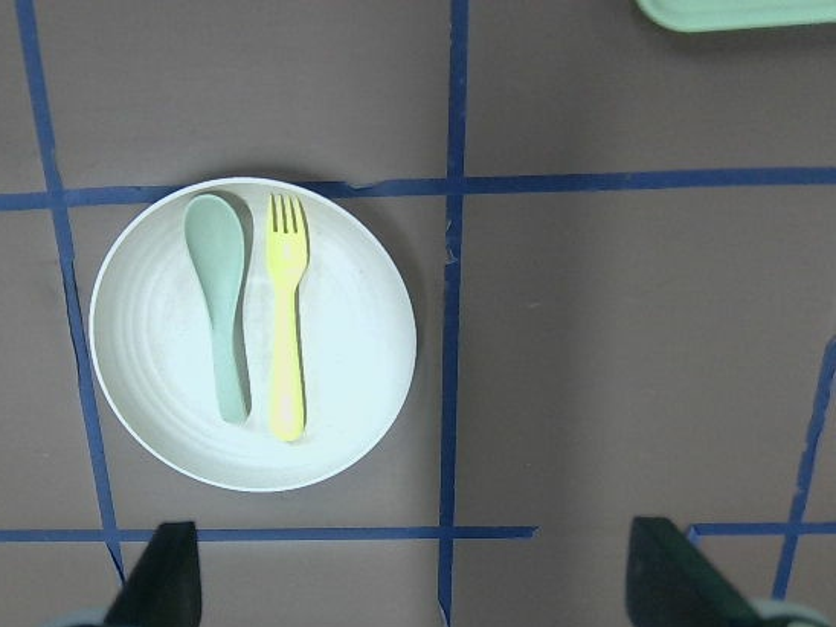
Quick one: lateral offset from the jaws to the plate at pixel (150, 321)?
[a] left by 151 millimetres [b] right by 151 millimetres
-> [a] left by 151 millimetres
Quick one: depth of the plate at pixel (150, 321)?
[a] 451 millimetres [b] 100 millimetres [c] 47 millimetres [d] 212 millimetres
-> [a] 451 millimetres
